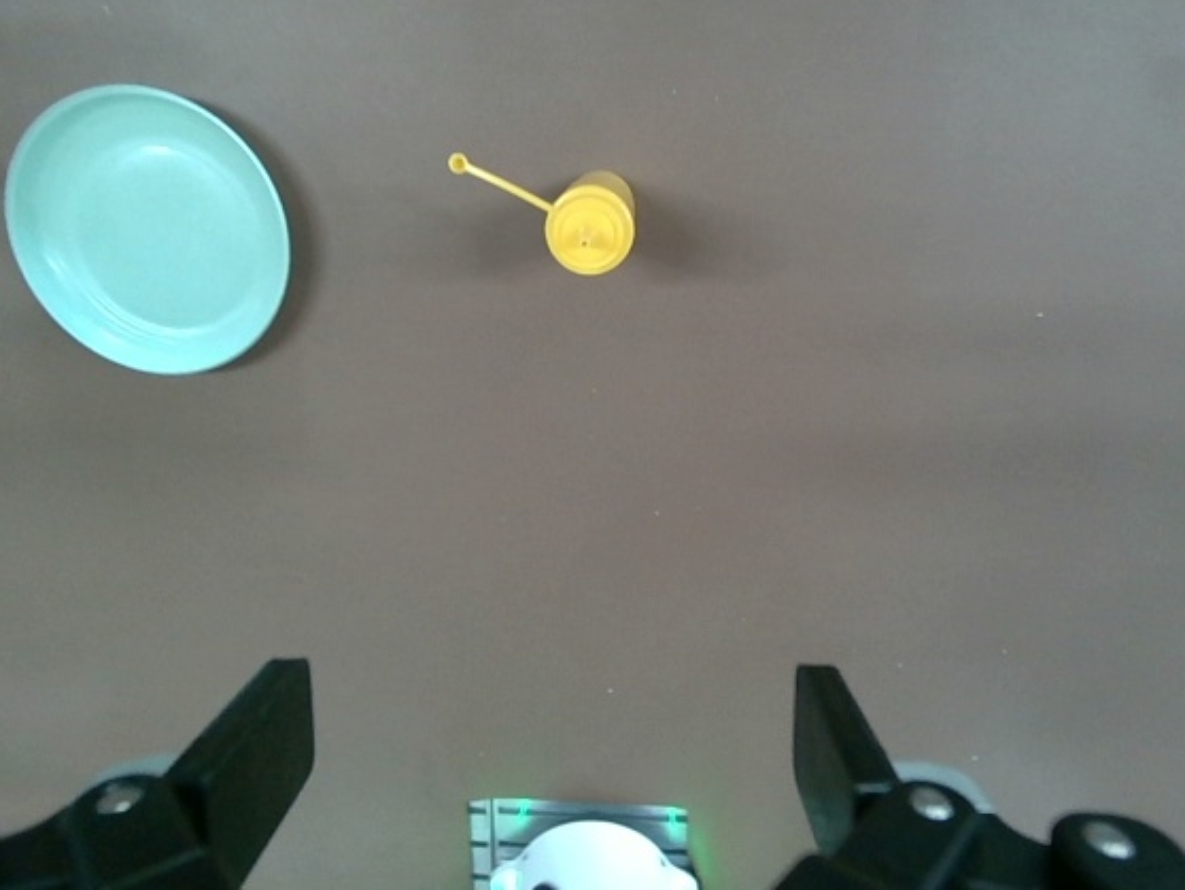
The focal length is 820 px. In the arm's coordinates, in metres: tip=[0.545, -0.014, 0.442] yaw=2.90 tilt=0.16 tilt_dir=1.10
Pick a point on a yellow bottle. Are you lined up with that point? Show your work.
Yellow bottle: at (589, 230)
Where the gripper would land: (616, 296)
Gap right in the picture ≈ -0.011 m
Gap up in the picture ≈ 0.060 m
Picture right, in the arm's axes = (cos(yaw), sin(yaw)) = (cos(2.90), sin(2.90)) = (-0.971, 0.239)
Picture up, in the arm's axes = (-sin(yaw), cos(yaw)) = (-0.239, -0.971)
Move = gap right × picture right + gap up × picture up = -0.011 × (-0.971, 0.239) + 0.060 × (-0.239, -0.971) = (-0.004, -0.061) m
Target = tip + move = (0.545, -0.014) + (-0.004, -0.061) = (0.541, -0.075) m
Distance to move = √((-0.004)² + (-0.061)²) = 0.061 m
Lined up (within 0.02 m)? 0.061 ≥ 0.02, so no
